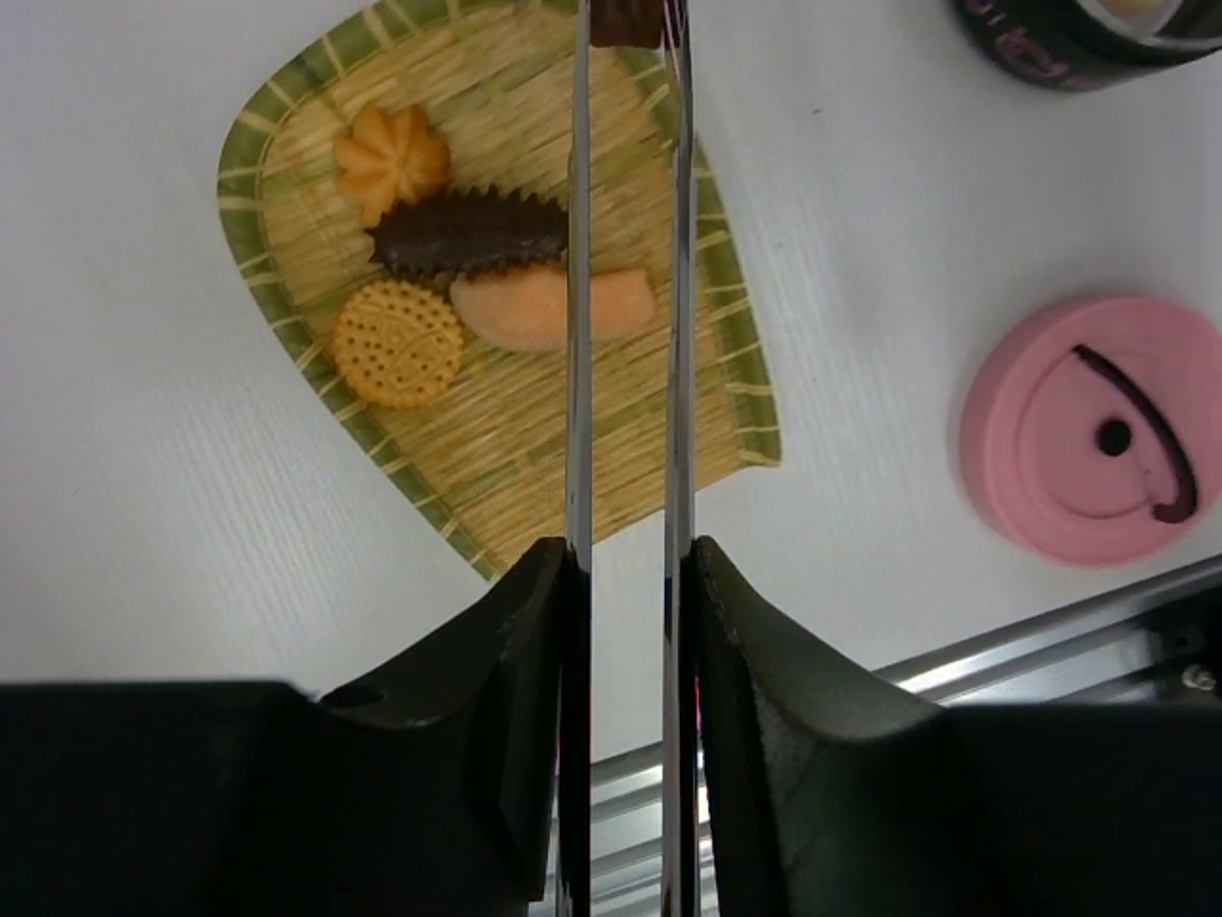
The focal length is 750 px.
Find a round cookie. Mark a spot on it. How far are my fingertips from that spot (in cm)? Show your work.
Where the fingertips would meet: pixel (625, 555), depth ≈ 14.9 cm
Round cookie: pixel (398, 344), depth ≈ 27.9 cm
Ahead = object depth − fingertip depth = 27.9 − 14.9 = 13.0 cm
Right of the fingertips ≈ -8.4 cm
Down from the fingertips ≈ -6.2 cm
Total distance = √(ahead² + right² + down²) = √(13.0² + (-8.4)² + (-6.2)²) = 16.7 cm
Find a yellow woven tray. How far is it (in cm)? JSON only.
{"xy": [516, 421], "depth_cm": 30.2}
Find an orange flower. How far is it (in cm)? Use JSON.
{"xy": [388, 161], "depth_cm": 26.9}
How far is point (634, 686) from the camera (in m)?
0.353
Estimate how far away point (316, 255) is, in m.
0.276
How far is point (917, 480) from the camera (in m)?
0.340
